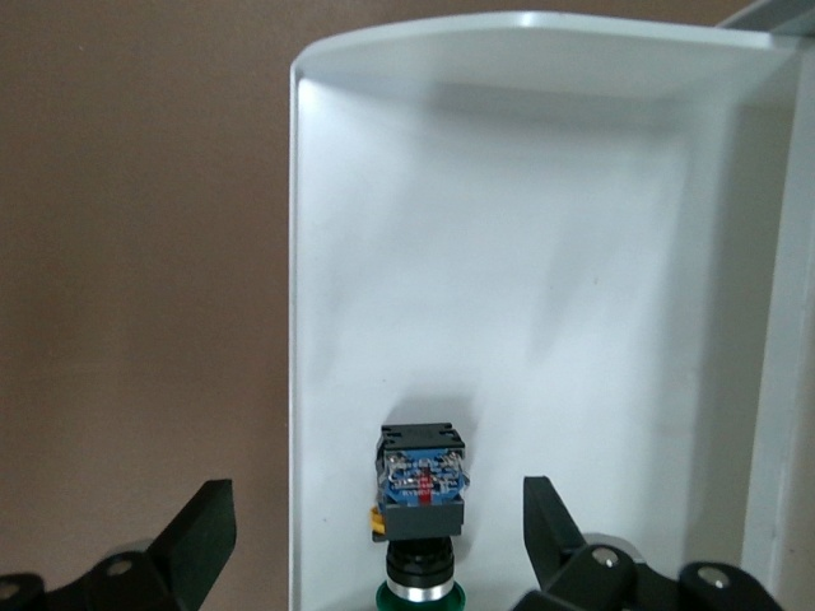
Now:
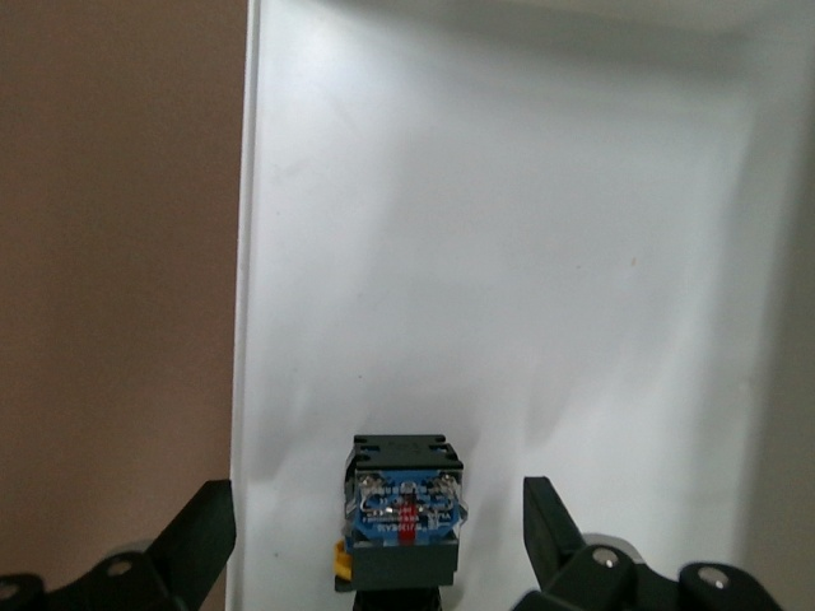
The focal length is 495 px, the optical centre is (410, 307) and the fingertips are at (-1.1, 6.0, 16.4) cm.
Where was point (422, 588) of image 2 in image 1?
[438, 538]
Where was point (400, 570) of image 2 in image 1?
[421, 525]
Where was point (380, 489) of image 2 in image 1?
[403, 465]
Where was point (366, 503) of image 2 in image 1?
[393, 475]
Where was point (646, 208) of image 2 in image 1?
[603, 238]
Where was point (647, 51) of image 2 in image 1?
[597, 116]
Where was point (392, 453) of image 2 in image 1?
[411, 438]
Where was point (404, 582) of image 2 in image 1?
[424, 533]
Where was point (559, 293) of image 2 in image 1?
[537, 308]
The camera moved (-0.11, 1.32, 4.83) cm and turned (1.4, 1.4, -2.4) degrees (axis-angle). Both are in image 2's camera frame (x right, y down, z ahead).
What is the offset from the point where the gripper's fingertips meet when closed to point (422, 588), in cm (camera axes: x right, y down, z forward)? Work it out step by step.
In image 1: (438, 538)
Lens distortion: small
Corrected for the turn = (438, 538) rotated by (-1.4, -1.4, 2.4) degrees = (416, 553)
Shift in y = 553 - 588 = -35 px
Pixels from centre = 553 - 307 = 246 px
Depth = (focal length × move down - pixels from centre × move ahead) / shift = (495 × 1.32 - 246 × 4.83) / (-35) = (653.4 - 1188.18) / (-35) = -534.78 / (-35) = 15.3 cm
Right of the camera = (x - centre x) × depth / focal length = (422 - 410) × 15.3 / 495 = 0.4 cm
Down from the camera = (y - centre y) × depth / focal length = (588 - 307) × 15.3 / 495 = 8.7 cm
From the fingertips = (right, down, depth) - fingertips = (0.4, 8.7, 15.3) - (-1.1, 6.0, 16.4) = (1.5, 2.7, -1.1) cm
Is that point where the fingertips would close? no
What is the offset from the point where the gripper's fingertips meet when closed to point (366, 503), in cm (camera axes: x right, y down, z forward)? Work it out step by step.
In image 1: (393, 475)
Lens distortion: small
Corrected for the turn = (393, 475) rotated by (-1.4, -1.4, 2.4) degrees = (373, 488)
Shift in y = 488 - 503 = -15 px
Pixels from centre = 488 - 307 = 181 px
Depth = (focal length × move down - pixels from centre × move ahead) / shift = (495 × 1.32 - 181 × 4.83) / (-15) = (653.4 - 874.23) / (-15) = -220.83 / (-15) = 14.7 cm
Right of the camera = (x - centre x) × depth / focal length = (366 - 410) × 14.7 / 495 = -1.3 cm
Down from the camera = (y - centre y) × depth / focal length = (503 - 307) × 14.7 / 495 = 5.8 cm
From the fingertips = (right, down, depth) - fingertips = (-1.3, 5.8, 14.7) - (-1.1, 6.0, 16.4) = (-0.2, -0.2, -1.7) cm
Is that point where the fingertips would close? yes
